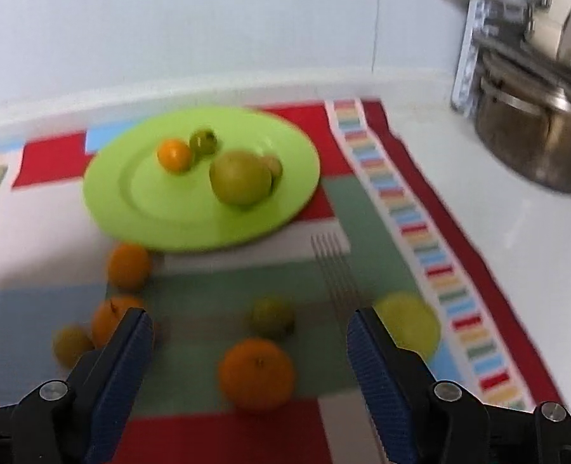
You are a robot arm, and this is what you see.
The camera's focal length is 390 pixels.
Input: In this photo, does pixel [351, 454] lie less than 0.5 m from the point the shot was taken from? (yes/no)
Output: Yes
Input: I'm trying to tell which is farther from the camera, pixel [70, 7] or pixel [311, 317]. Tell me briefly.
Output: In this photo, of pixel [70, 7] and pixel [311, 317], the more distant one is pixel [70, 7].
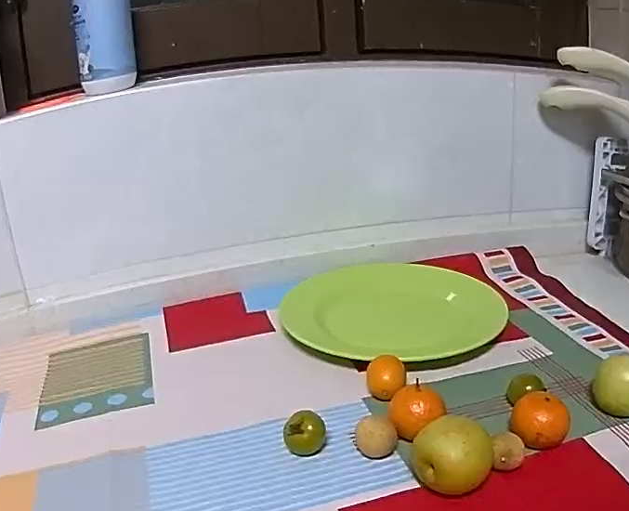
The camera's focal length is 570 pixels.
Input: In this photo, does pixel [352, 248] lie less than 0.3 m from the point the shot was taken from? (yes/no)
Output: No
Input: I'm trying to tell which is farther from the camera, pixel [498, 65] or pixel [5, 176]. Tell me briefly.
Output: In this photo, of pixel [498, 65] and pixel [5, 176], the more distant one is pixel [498, 65].
